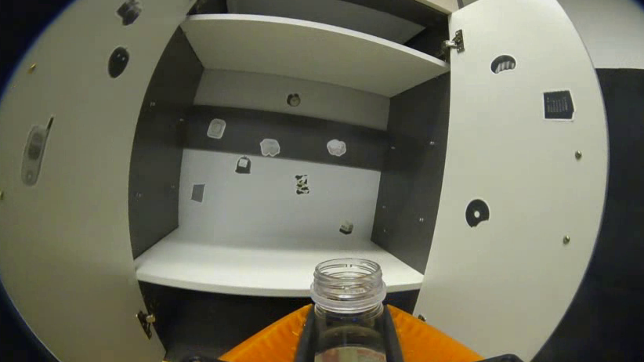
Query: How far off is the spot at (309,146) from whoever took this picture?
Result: 0.566 m
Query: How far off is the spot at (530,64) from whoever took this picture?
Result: 0.195 m
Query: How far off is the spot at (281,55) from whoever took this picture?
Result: 0.427 m
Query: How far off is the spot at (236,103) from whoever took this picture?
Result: 0.520 m
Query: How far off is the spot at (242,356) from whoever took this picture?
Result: 0.077 m
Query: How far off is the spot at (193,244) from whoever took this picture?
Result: 0.421 m
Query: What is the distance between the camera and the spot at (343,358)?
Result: 0.097 m
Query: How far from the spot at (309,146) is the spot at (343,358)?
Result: 0.507 m
